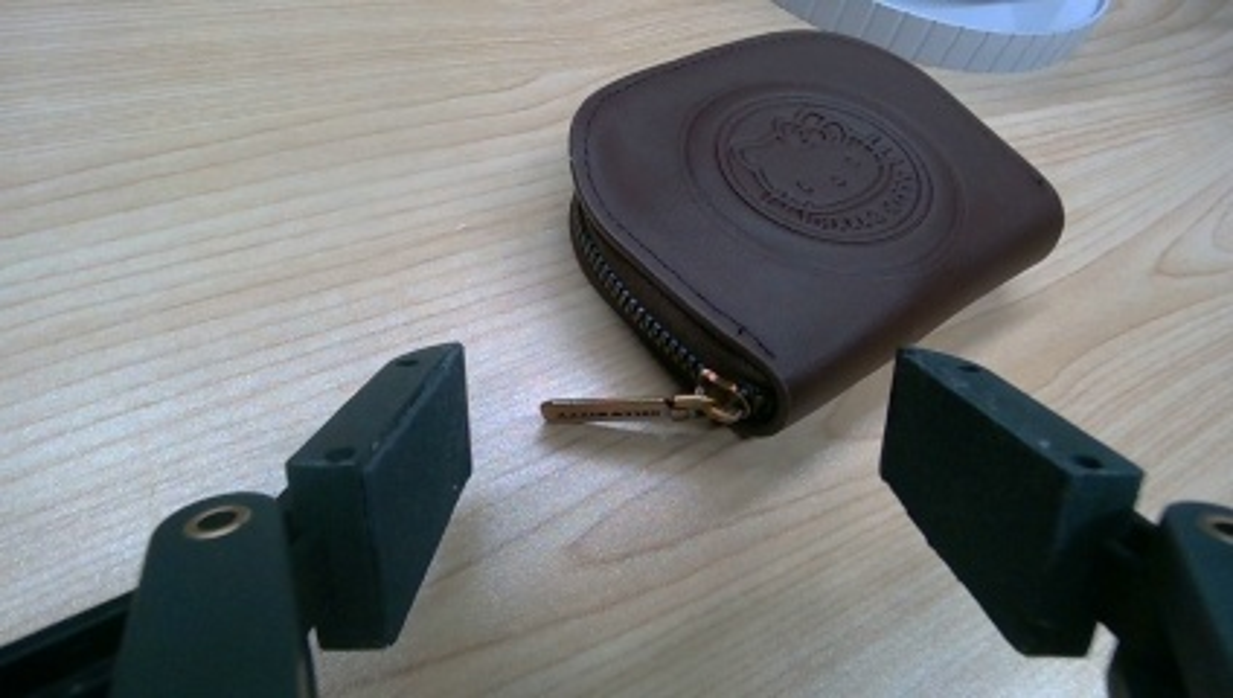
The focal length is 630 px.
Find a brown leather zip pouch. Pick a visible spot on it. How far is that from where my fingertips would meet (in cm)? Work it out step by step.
Where the fingertips would meet: at (674, 385), depth ~ 11.2 cm
Brown leather zip pouch: at (806, 210), depth ~ 13.2 cm
Forward = object depth - fingertip depth = 13.2 - 11.2 = 2.0 cm
Right of the fingertips ~ 3.0 cm
Down from the fingertips ~ -3.5 cm
Total distance = sqrt(forward**2 + right**2 + down**2) = sqrt(2.0**2 + 3.0**2 + (-3.5)**2) = 5.0 cm
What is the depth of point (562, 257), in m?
0.149
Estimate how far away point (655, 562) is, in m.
0.114
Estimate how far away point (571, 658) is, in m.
0.104
